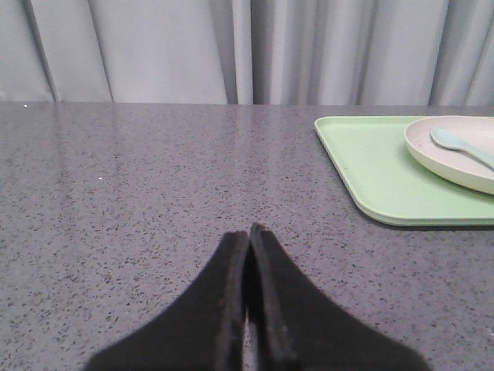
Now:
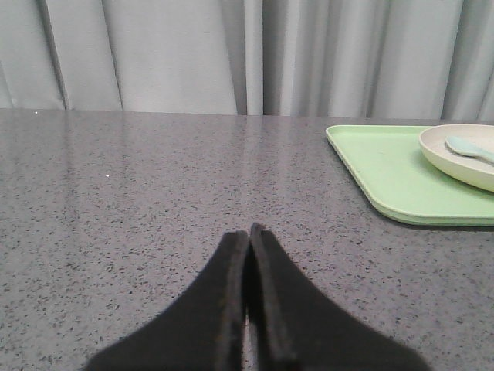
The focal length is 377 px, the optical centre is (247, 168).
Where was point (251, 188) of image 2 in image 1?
[241, 189]
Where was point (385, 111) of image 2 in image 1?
[374, 98]
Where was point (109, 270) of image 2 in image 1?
[106, 281]
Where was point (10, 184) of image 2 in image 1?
[5, 189]
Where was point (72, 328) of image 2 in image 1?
[74, 342]
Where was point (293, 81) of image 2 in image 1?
[283, 70]
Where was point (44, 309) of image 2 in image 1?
[47, 323]
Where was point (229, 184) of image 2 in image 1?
[220, 184]
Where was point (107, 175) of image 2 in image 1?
[100, 177]
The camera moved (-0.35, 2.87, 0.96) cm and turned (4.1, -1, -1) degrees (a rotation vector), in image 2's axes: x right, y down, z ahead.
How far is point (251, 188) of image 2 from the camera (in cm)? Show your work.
In image 1: (241, 189)
Lens distortion: small
Corrected for the turn = (241, 189) rotated by (-4.1, 1, 1) degrees = (247, 216)
Shift in y = 216 - 188 = 28 px
Pixels from centre = 216 - 168 = 48 px
Depth = (focal length * move down - pixels from centre * move ahead) / shift = (377 * 2.87 - 48 * 0.96) / 28 = (1081.99 - 46.08) / 28 = 1035.91 / 28 = 37.0 cm
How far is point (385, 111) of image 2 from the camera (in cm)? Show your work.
In image 1: (374, 98)
Lens distortion: small
Corrected for the turn = (374, 98) rotated by (-4.1, 1, 1) degrees = (381, 128)
Shift in y = 128 - 111 = 17 px
Pixels from centre = 128 - 168 = -40 px
Depth = (focal length * move down - pixels from centre * move ahead) / shift = (377 * 2.87 - (-40) * 0.96) / 17 = (1081.99 - (-38.4)) / 17 = 1120.39 / 17 = 65.9 cm
